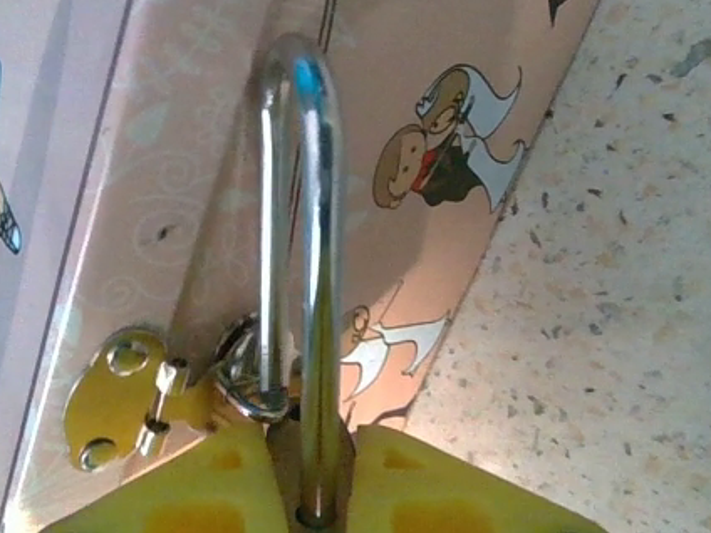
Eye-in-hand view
How far off is the gold hasp seen at x=114, y=403 from pixel x=629, y=32? Answer: roughly 103 mm
How far off is pixel x=678, y=113 from pixel x=79, y=530? Answer: roughly 105 mm
How far off is pixel x=589, y=391 from pixel x=513, y=223? Answer: roughly 34 mm
How far off is pixel x=695, y=128 from pixel x=485, y=461? Answer: roughly 73 mm
The gold hasp seen at x=114, y=403 and pixel x=629, y=32: which one is nearer to the camera? Answer: the gold hasp seen at x=114, y=403
